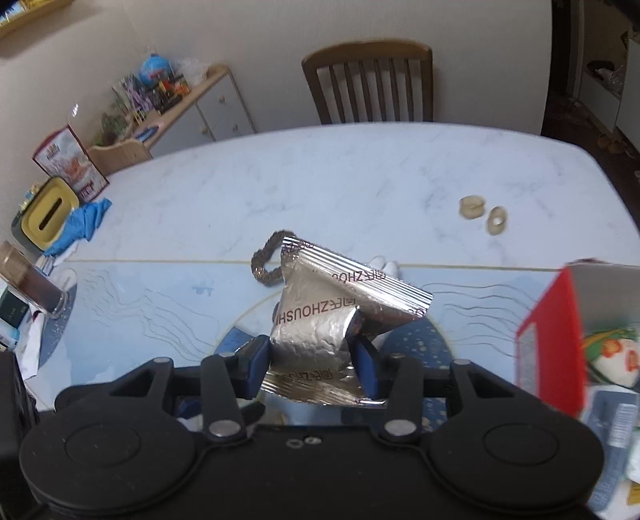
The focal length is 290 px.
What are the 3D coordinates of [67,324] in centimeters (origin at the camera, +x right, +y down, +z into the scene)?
(-43.8, 9.1, 39.1)

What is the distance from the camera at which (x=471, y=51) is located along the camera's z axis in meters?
0.736

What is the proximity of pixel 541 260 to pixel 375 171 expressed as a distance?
0.813ft

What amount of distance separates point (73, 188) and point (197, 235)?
0.528 m

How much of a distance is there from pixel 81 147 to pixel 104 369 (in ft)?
1.958

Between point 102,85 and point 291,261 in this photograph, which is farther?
point 102,85

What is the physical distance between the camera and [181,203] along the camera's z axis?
477 millimetres

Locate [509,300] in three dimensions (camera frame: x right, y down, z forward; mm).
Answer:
(191, 26, 246)

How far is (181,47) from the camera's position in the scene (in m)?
0.878

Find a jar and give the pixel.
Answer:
(28, 286)

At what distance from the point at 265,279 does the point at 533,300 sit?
28.4cm

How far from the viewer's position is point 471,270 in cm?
27.5

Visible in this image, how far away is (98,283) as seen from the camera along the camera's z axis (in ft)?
1.387

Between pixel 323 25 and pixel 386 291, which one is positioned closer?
pixel 386 291

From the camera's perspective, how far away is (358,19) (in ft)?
2.441

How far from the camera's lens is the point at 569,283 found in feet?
0.442

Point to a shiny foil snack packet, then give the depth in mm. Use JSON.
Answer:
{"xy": [335, 308], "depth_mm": 136}

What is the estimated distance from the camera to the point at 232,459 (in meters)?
0.047

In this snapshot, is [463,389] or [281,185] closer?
[463,389]
